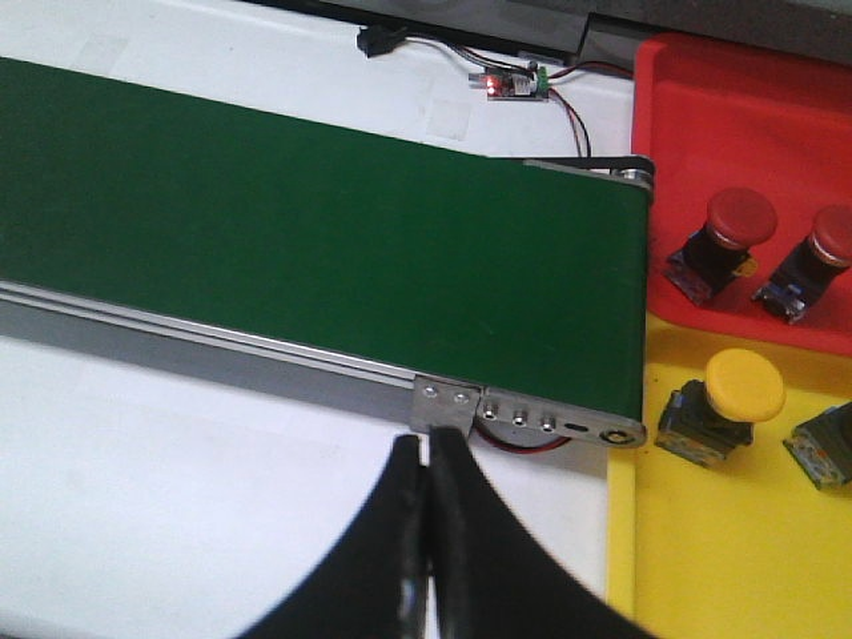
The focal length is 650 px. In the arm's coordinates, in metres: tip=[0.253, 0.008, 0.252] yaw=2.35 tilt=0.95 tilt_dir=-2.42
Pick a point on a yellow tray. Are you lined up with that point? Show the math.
Yellow tray: pixel (732, 551)
Going straight down, the gripper lands: below the image
Error right in the image ≈ 0.176 m
Error up in the image ≈ 0.046 m
Image right, in the arm's axes = (cos(yaw), sin(yaw)) = (cos(2.35), sin(2.35)) = (-0.703, 0.711)
Image up, in the arm's axes = (-sin(yaw), cos(yaw)) = (-0.711, -0.703)
Move = error right × image right + error up × image up = 0.176 × (-0.703, 0.711) + 0.046 × (-0.711, -0.703) = (-0.156, 0.093) m
Target = tip + move = (0.253, 0.008) + (-0.156, 0.093) = (0.097, 0.101) m
Distance to move = √((-0.156)² + 0.093²) = 0.182 m
Lined up (within 0.02 m)? 0.182 ≥ 0.02, so no
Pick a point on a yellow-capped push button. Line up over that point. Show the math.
Yellow-capped push button: pixel (743, 382)
Going straight down, the gripper lands: below the image
Error right in the image ≈ 0.162 m
Error up in the image ≈ 0.106 m
Image right, in the arm's axes = (cos(yaw), sin(yaw)) = (cos(2.35), sin(2.35)) = (-0.703, 0.711)
Image up, in the arm's axes = (-sin(yaw), cos(yaw)) = (-0.711, -0.703)
Move = error right × image right + error up × image up = 0.162 × (-0.703, 0.711) + 0.106 × (-0.711, -0.703) = (-0.189, 0.041) m
Target = tip + move = (0.253, 0.008) + (-0.189, 0.041) = (0.064, 0.049) m
Distance to move = √((-0.189)² + 0.041²) = 0.193 m
Lined up before moving (within 0.02 m)? 0.193 ≥ 0.02, so no
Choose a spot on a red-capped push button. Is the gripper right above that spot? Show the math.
Red-capped push button: pixel (740, 216)
Going straight down, the gripper lands: below the image
Error right in the image ≈ 0.186 m
Error up in the image ≈ 0.206 m
Image right, in the arm's axes = (cos(yaw), sin(yaw)) = (cos(2.35), sin(2.35)) = (-0.703, 0.711)
Image up, in the arm's axes = (-sin(yaw), cos(yaw)) = (-0.711, -0.703)
Move = error right × image right + error up × image up = 0.186 × (-0.703, 0.711) + 0.206 × (-0.711, -0.703) = (-0.277, -0.013) m
Target = tip + move = (0.253, 0.008) + (-0.277, -0.013) = (-0.024, -0.005) m
Distance to move = √((-0.277)² + (-0.013)²) = 0.277 m
Lined up (within 0.02 m)? 0.277 ≥ 0.02, so no
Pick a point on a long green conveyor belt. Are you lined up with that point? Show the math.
Long green conveyor belt: pixel (309, 242)
Going straight down, the gripper lands: below the image
Error right in the image ≈ -0.053 m
Error up in the image ≈ 0.186 m
Image right, in the arm's axes = (cos(yaw), sin(yaw)) = (cos(2.35), sin(2.35)) = (-0.703, 0.711)
Image up, in the arm's axes = (-sin(yaw), cos(yaw)) = (-0.711, -0.703)
Move = error right × image right + error up × image up = -0.053 × (-0.703, 0.711) + 0.186 × (-0.711, -0.703) = (-0.095, -0.168) m
Target = tip + move = (0.253, 0.008) + (-0.095, -0.168) = (0.158, -0.160) m
Distance to move = √((-0.095)² + (-0.168)²) = 0.193 m
Lined up (within 0.02 m)? 0.193 ≥ 0.02, so no
